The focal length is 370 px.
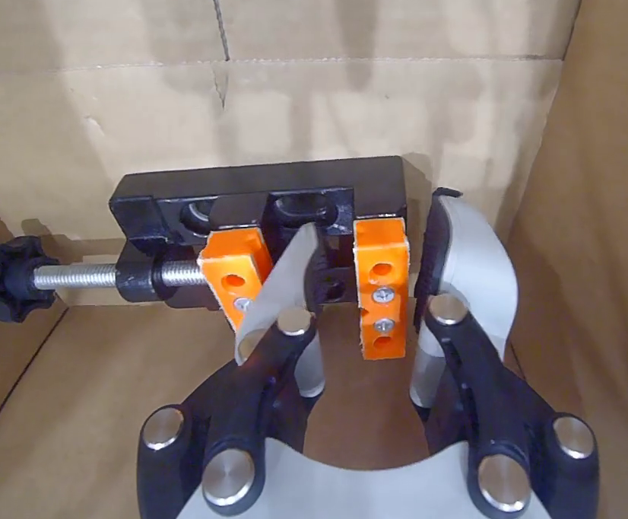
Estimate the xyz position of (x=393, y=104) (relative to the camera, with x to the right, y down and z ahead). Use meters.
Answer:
(0.027, -0.052, 0.123)

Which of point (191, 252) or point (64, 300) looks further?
point (64, 300)

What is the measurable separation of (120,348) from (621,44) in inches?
8.78

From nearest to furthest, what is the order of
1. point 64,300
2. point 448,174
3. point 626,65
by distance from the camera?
point 626,65
point 448,174
point 64,300

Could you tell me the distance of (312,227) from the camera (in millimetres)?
117

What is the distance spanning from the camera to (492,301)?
0.302ft

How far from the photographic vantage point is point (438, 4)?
0.098 meters

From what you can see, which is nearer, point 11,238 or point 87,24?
point 87,24

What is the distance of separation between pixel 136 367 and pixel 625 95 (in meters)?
0.207

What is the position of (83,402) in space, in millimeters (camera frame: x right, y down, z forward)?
(-95, 60, 172)

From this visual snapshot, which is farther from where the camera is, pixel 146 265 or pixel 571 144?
pixel 146 265

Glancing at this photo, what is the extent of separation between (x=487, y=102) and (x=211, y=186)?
103mm

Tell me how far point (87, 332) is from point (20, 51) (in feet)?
0.418

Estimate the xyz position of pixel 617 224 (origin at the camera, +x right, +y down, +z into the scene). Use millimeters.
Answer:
(81, -7, 87)

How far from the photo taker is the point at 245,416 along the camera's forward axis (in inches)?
2.89

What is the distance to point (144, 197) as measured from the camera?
127mm

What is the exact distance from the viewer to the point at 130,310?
0.663ft

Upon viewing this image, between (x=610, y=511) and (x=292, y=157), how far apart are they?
0.150 m

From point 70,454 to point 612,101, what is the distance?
220 mm

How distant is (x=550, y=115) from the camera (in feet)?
0.381

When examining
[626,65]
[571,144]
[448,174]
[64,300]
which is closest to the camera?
[626,65]

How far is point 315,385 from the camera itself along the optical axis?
0.096m

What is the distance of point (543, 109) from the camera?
11.7 cm
